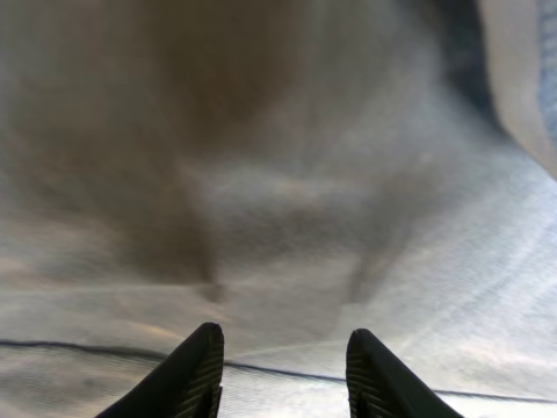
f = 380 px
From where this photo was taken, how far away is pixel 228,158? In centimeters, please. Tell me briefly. From the lens, pixel 228,158 is about 8.0 cm away.
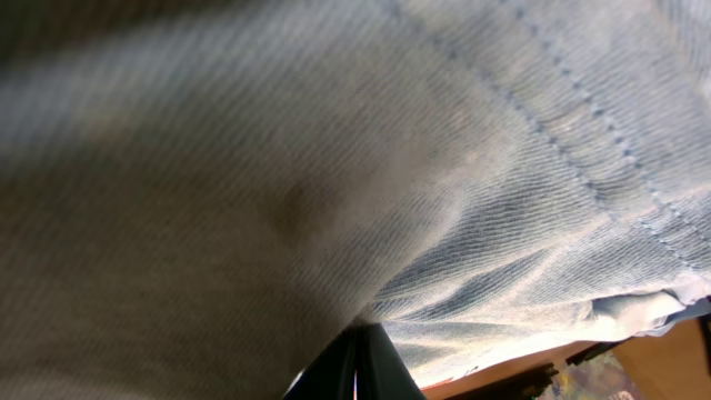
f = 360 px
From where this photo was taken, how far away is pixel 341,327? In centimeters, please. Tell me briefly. From the lens, pixel 341,327 is about 8.3 cm away.
